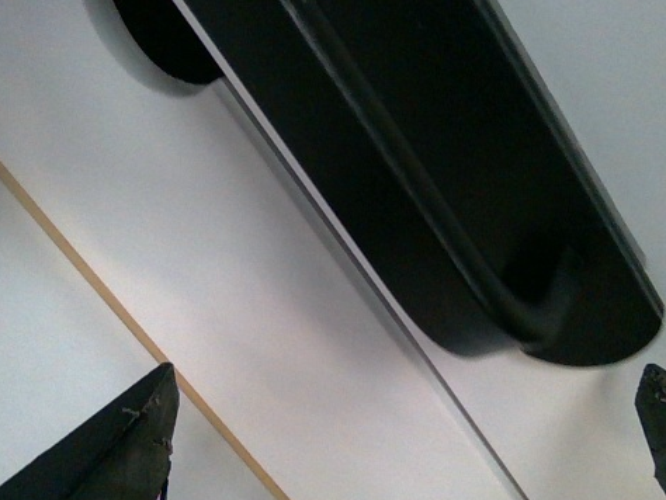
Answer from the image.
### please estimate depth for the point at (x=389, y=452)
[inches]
About 6.8 in.

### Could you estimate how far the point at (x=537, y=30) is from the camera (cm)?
Depth: 8.8 cm.

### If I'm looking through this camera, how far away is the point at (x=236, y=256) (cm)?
Around 16.2 cm.

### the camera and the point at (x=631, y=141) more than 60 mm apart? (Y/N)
Y.

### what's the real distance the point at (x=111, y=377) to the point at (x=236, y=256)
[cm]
My estimate is 9.1 cm.

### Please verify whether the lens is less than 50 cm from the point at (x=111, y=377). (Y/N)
Y.

